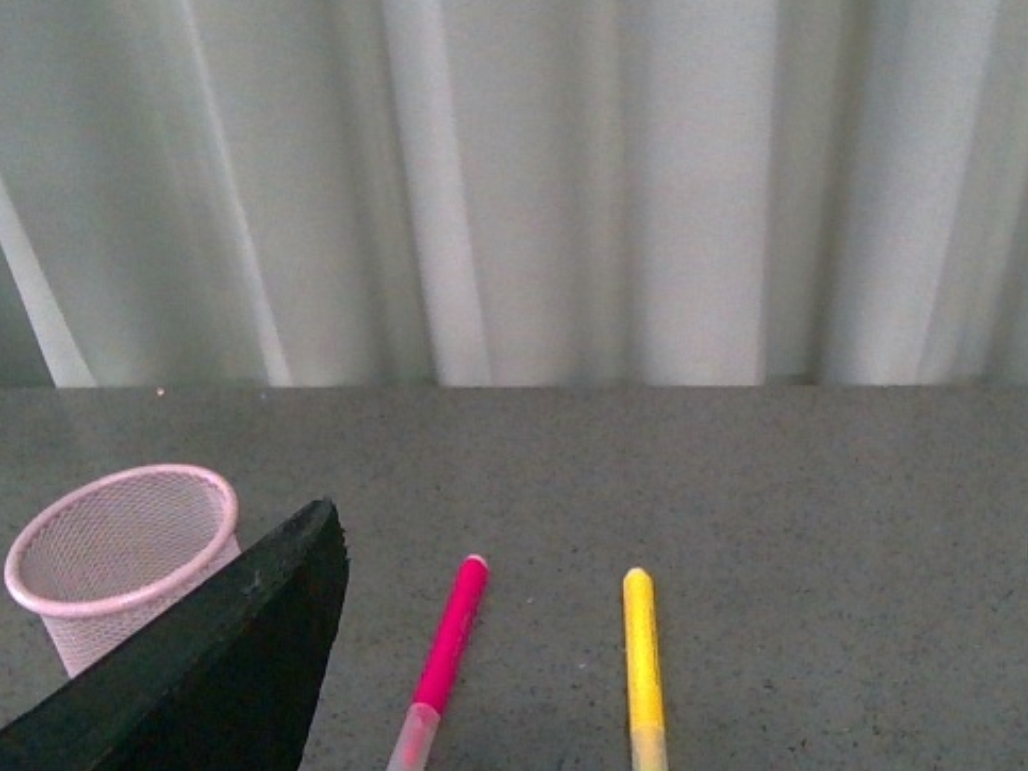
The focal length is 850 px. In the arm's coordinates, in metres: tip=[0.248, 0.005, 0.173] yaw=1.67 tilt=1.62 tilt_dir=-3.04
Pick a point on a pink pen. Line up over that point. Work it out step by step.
Pink pen: at (441, 669)
Where the gripper would land: below the picture
Gap right in the picture ≈ -0.097 m
Gap up in the picture ≈ 0.211 m
Picture right, in the arm's axes = (cos(yaw), sin(yaw)) = (cos(1.67), sin(1.67)) = (-0.099, 0.995)
Picture up, in the arm's axes = (-sin(yaw), cos(yaw)) = (-0.995, -0.099)
Move = gap right × picture right + gap up × picture up = -0.097 × (-0.099, 0.995) + 0.211 × (-0.995, -0.099) = (-0.200, -0.117) m
Target = tip + move = (0.248, 0.005) + (-0.200, -0.117) = (0.048, -0.112) m
Length of the move = √((-0.200)² + (-0.117)²) = 0.232 m
Lined up to begin with (within 0.02 m)? 0.232 ≥ 0.02, so no
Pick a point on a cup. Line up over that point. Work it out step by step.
Cup: at (115, 556)
Where the gripper would land: below the picture
Gap right in the picture ≈ -0.237 m
Gap up in the picture ≈ 0.214 m
Picture right, in the arm's axes = (cos(yaw), sin(yaw)) = (cos(1.67), sin(1.67)) = (-0.099, 0.995)
Picture up, in the arm's axes = (-sin(yaw), cos(yaw)) = (-0.995, -0.099)
Move = gap right × picture right + gap up × picture up = -0.237 × (-0.099, 0.995) + 0.214 × (-0.995, -0.099) = (-0.189, -0.257) m
Target = tip + move = (0.248, 0.005) + (-0.189, -0.257) = (0.059, -0.252) m
Length of the move = √((-0.189)² + (-0.257)²) = 0.319 m
Lined up to begin with (within 0.02 m)? 0.319 ≥ 0.02, so no
